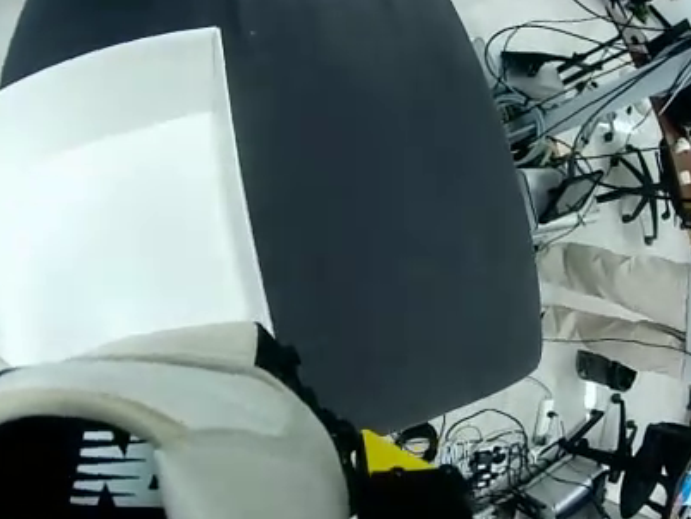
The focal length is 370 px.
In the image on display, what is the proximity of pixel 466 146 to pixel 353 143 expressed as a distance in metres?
0.166

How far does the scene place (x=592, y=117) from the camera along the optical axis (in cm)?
91.7

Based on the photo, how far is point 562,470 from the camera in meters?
1.251

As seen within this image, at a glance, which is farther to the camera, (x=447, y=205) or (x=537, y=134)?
(x=537, y=134)

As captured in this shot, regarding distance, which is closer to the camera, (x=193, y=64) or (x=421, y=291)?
(x=193, y=64)

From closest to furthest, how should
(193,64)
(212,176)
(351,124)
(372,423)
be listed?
(193,64), (212,176), (372,423), (351,124)

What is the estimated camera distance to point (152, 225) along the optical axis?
0.329 m

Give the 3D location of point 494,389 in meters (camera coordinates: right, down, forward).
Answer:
(0.205, 0.170, 0.440)

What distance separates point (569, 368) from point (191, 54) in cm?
188.2

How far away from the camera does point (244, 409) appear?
0.080m

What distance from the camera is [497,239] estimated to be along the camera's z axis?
0.464m

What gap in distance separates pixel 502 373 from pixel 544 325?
114.6 centimetres

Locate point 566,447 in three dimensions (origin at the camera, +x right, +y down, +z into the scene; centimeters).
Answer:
(111.2, 87.7, 136.2)

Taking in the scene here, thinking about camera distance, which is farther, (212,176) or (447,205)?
(447,205)

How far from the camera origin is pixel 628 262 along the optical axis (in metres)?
1.000

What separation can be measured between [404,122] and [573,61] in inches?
52.13

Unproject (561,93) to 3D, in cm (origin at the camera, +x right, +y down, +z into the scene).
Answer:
(92.3, -74.1, 124.0)

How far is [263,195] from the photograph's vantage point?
37.2 centimetres

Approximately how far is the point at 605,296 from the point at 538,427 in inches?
27.68

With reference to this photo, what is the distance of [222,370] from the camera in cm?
9.3

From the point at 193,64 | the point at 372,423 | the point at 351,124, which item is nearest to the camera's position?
the point at 193,64

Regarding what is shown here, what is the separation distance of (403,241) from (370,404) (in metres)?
0.190

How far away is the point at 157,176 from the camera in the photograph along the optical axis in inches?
13.20
